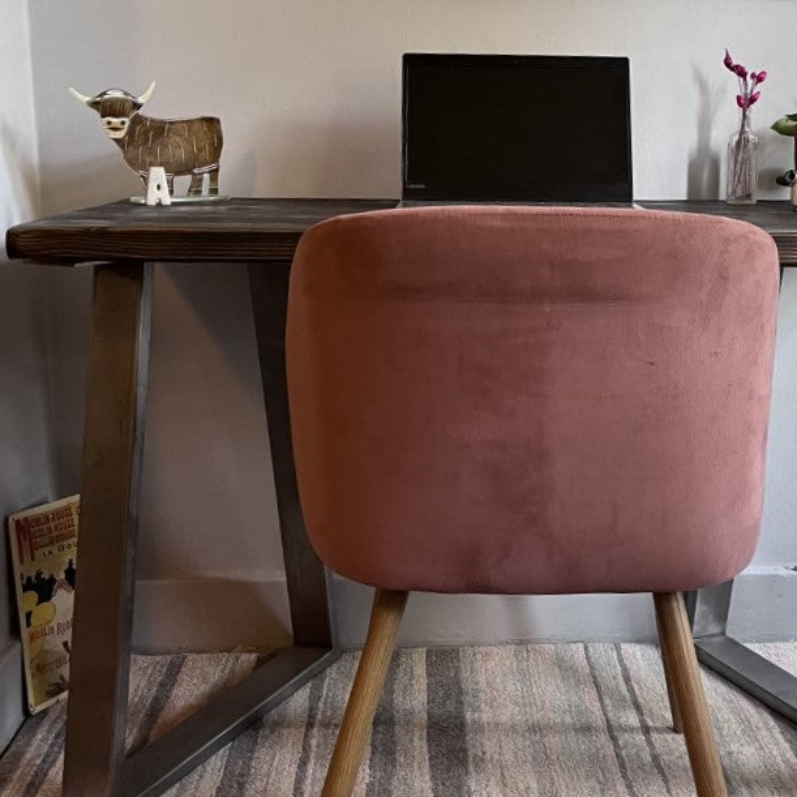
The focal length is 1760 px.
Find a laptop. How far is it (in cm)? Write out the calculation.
Location: (514, 129)
Opposite edges: (402, 124), (629, 135)
Size in pixels = √((629 - 402)² + (135 - 124)²) = 227 px
Actual size ≈ 32.0 cm
Distance = focal length × actual size / size in pixels = 1760 × 32.0 / 227 = 248.1 cm
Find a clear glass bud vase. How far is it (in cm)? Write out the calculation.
Location: (742, 166)
Opposite edges: (740, 202), (744, 116)
Size in pixels = √((744 - 740)² + (202 - 116)²) = 86 px
Actual size ≈ 12.7 cm
Distance = focal length × actual size / size in pixels = 1760 × 12.7 / 86 = 259.9 cm
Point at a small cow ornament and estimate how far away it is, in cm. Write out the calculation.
Location: (161, 140)
Opposite edges: (69, 89), (217, 172)
Size in pixels = √((217 - 69)² + (172 - 89)²) = 170 px
Actual size ≈ 23.3 cm
Distance = focal length × actual size / size in pixels = 1760 × 23.3 / 170 = 241.2 cm
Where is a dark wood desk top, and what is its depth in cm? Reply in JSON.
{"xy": [296, 214], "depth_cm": 233.0}
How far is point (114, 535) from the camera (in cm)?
223.4
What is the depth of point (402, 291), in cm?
187.7
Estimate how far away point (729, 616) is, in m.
2.827
